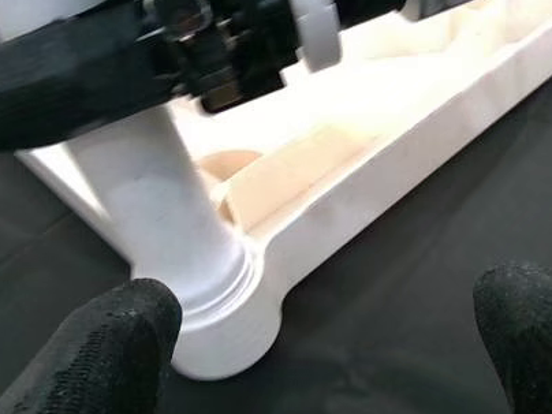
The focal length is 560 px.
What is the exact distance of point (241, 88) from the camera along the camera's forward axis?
16.4 centimetres

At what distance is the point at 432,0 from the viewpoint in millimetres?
159

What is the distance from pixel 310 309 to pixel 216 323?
5.1 cm

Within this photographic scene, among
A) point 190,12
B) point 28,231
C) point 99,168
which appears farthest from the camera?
point 28,231

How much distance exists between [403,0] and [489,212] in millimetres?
141

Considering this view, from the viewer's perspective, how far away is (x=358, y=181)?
0.872ft

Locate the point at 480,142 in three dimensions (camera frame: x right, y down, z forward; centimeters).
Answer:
(11.7, -3.7, 31.7)

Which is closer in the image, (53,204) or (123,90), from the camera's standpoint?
(123,90)

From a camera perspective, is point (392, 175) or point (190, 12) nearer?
point (190, 12)

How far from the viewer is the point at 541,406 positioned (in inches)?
2.98

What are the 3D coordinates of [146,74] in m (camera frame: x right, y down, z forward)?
(-0.034, -0.034, 0.148)

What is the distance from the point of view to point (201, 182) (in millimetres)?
215

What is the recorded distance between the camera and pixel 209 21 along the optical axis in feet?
0.470

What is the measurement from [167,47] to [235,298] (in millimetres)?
109

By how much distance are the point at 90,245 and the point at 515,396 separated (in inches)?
11.76

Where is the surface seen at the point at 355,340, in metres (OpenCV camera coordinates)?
(0.033, 0.055, 0.226)

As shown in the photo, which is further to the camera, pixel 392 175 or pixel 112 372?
pixel 392 175

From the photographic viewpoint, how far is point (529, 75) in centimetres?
33.0

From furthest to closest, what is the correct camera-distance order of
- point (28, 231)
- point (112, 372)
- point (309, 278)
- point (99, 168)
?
point (28, 231) > point (309, 278) > point (99, 168) > point (112, 372)

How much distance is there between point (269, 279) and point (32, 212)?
240 millimetres

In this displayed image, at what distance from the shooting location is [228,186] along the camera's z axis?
10.65 inches

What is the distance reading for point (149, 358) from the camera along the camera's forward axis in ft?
0.271

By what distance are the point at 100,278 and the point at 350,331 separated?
0.151 meters
